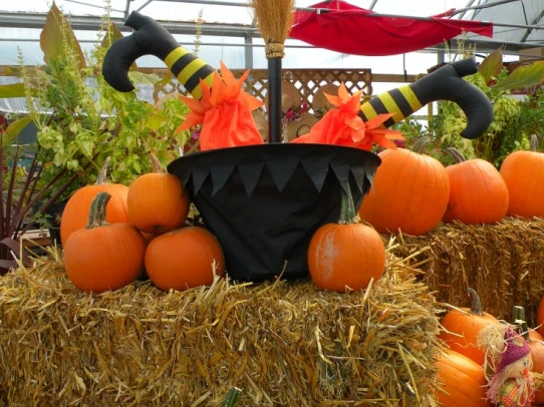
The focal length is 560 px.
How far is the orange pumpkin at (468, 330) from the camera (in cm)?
196.5
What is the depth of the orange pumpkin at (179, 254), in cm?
135.8
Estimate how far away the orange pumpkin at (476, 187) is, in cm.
233.2
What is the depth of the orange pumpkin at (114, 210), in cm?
174.5
